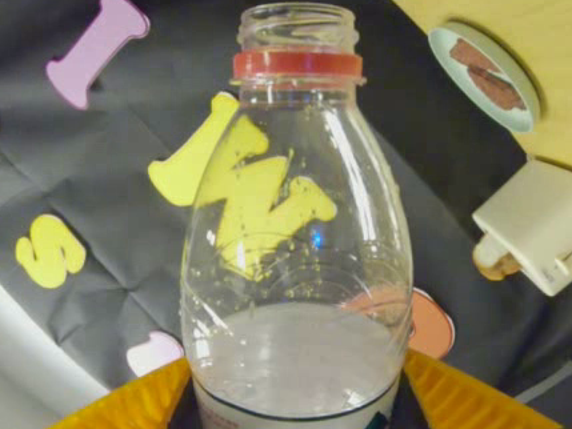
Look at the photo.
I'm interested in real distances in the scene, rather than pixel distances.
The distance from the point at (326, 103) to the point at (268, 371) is 7.3 cm.
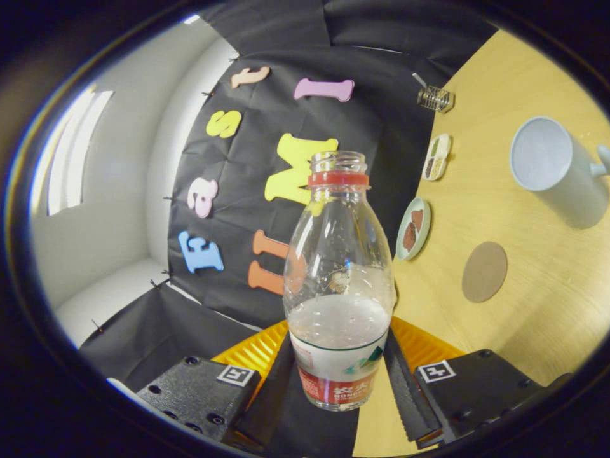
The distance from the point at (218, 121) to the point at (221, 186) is 48.2 cm.
